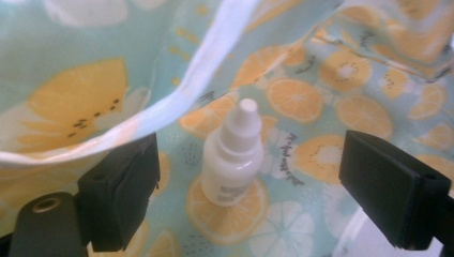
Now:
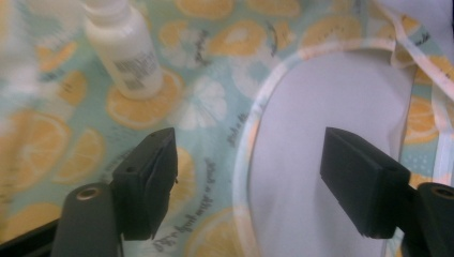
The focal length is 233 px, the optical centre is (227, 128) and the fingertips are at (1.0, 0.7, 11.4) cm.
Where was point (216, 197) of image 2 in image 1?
out of view
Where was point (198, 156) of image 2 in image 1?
out of view
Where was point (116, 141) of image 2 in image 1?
[191, 253]
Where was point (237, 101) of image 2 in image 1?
[324, 240]
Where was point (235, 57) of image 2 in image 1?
[328, 185]
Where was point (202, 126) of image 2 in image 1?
out of view
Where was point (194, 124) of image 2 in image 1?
out of view
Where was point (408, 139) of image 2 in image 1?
out of view
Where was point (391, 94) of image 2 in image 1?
out of view
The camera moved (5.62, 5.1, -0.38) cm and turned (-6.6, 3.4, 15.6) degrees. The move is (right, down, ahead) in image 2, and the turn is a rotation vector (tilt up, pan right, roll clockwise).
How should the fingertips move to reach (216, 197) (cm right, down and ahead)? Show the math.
Same point in image 1: out of view, so can't triangulate
Estimated depth ≈ 12.0 cm
Right of the camera = (x − centre x) × depth / focal length = (216 − 227) × 12.0 / 233 = -0.6 cm
Down from the camera = (y − centre y) × depth / focal length = (197 − 128) × 12.0 / 233 = 3.6 cm
From the fingertips = (right, down, depth) − fingertips = (-0.6, 3.6, 12.0) − (1.0, 0.7, 11.4) = (-1.6, 2.9, 0.6) cm
Between the fingers? no
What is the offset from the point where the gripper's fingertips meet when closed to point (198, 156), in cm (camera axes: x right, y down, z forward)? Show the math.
Same point in image 1: out of view, so can't triangulate
Estimated depth ≈ 12.8 cm
Right of the camera = (x − centre x) × depth / focal length = (198 − 227) × 12.8 / 233 = -1.6 cm
Down from the camera = (y − centre y) × depth / focal length = (156 − 128) × 12.8 / 233 = 1.5 cm
From the fingertips = (right, down, depth) − fingertips = (-1.6, 1.5, 12.8) − (1.0, 0.7, 11.4) = (-2.6, 0.8, 1.4) cm
Between the fingers? maybe
